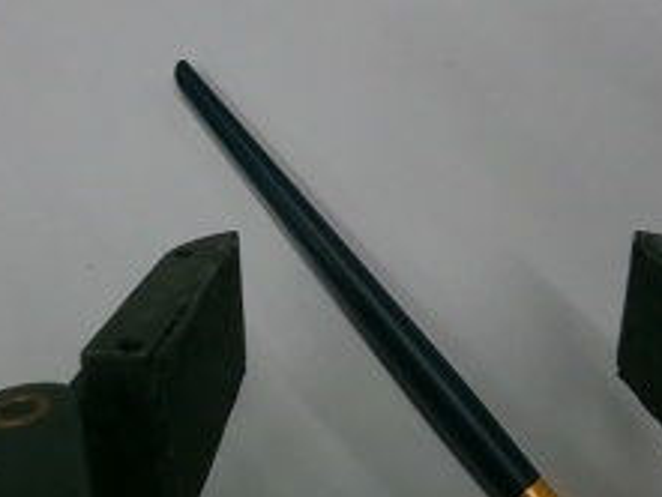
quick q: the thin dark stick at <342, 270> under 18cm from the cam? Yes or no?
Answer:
Yes.
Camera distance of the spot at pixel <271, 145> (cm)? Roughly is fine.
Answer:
Close to 14cm.
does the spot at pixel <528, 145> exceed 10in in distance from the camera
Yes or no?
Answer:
No.
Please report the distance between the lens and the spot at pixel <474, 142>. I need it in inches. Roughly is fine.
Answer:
Depth: 5in.
